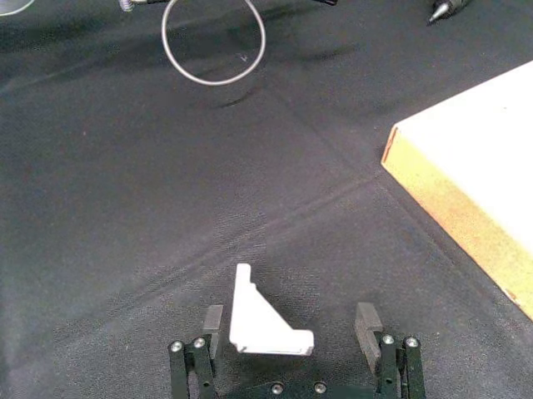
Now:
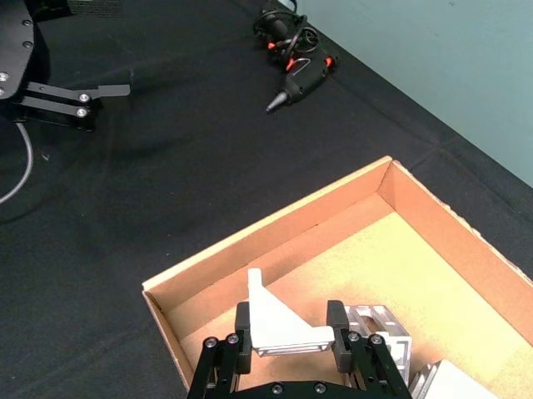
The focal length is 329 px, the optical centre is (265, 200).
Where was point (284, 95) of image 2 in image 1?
[446, 5]
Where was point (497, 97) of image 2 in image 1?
out of view
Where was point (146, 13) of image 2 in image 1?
out of view
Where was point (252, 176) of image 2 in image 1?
[430, 73]
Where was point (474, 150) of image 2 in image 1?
out of view
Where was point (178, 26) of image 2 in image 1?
out of view
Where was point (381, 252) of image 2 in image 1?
out of view
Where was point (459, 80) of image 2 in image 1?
out of view
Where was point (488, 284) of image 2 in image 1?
out of view
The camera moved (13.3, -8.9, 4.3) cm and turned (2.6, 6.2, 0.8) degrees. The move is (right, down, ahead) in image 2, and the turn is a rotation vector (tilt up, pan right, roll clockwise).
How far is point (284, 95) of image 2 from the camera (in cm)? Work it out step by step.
Same point in image 1: (446, 5)
Lens distortion: small
Without the rotation = (446, 5) rotated by (-2.6, -6.2, -0.8) degrees = (396, 32)
Disparity in x = 396 - 284 = 112 px
Pixels from centre = 396 - 265 = 131 px
Depth = (focal length * move right - pixels from centre * move ahead) / disparity = (329 * 13.3 - 131 * 4.3) / 112 = (4375.7 - 563.3) / 112 = 3812.4 / 112 = 34.0 cm
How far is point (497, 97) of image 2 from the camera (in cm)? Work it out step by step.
Same point in image 1: out of view, so can't triangulate
Depth by eye ~ 54.6 cm
